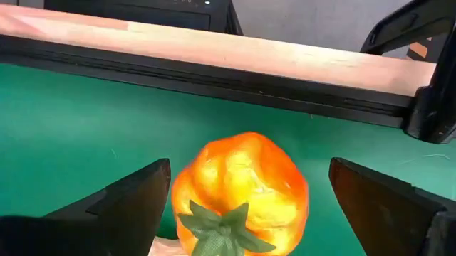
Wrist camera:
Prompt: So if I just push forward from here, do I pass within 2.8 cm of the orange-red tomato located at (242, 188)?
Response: Yes.

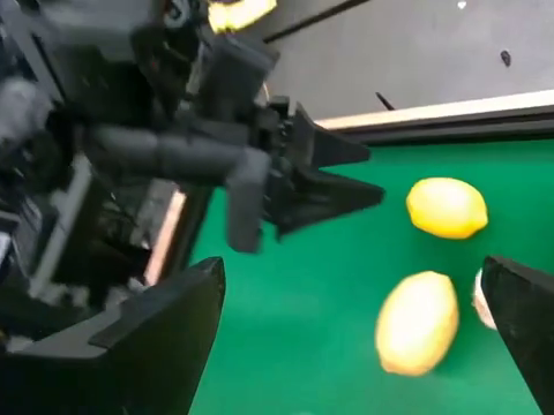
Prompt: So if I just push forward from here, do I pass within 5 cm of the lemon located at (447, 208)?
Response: No.

